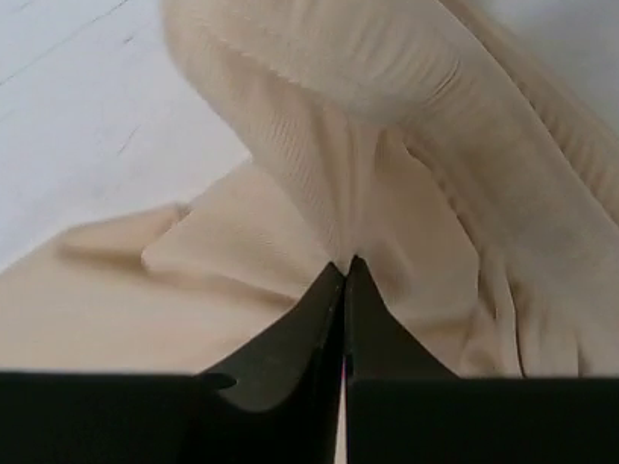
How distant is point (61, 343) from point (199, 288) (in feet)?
0.246

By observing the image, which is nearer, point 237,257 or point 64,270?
point 237,257

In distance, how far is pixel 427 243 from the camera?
184 millimetres

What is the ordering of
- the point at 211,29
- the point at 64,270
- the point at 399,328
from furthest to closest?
the point at 64,270
the point at 211,29
the point at 399,328

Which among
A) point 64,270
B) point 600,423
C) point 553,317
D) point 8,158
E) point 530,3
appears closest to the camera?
point 600,423

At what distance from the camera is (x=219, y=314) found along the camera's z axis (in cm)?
22.7

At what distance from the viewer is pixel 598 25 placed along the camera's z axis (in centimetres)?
15.3

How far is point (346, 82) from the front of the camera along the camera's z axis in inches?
6.80

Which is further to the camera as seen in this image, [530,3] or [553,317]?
[553,317]

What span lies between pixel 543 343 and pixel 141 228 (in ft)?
0.485

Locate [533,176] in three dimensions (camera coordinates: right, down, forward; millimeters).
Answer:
(68, -17, 175)

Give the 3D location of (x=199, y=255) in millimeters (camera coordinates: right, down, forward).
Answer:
(-38, 8, 215)

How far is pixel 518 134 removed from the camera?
6.66 inches

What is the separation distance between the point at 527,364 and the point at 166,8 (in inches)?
6.47

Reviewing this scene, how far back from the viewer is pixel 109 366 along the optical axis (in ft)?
0.844

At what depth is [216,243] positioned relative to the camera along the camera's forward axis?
210 millimetres

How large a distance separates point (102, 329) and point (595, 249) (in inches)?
7.43

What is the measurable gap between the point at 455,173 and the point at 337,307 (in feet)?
0.282

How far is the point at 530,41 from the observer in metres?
0.160

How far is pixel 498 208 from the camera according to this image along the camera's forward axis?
0.183 meters

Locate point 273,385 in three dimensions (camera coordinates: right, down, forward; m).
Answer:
(-0.004, 0.019, 0.075)

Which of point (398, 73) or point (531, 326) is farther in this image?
point (531, 326)

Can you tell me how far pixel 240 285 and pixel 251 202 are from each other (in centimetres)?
3.3
